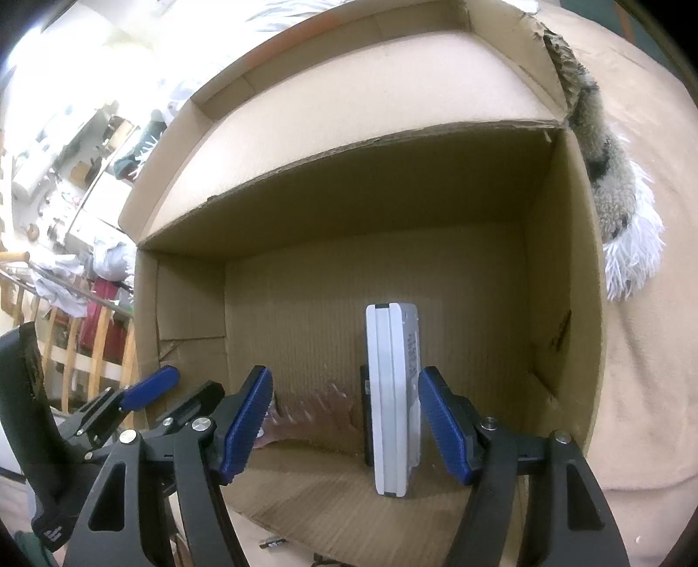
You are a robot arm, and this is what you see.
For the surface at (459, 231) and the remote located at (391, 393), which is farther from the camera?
the surface at (459, 231)
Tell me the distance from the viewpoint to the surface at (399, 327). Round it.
13 centimetres
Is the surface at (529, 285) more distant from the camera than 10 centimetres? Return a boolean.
true
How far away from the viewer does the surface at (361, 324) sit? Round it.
19 centimetres
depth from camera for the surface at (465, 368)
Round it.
16 centimetres
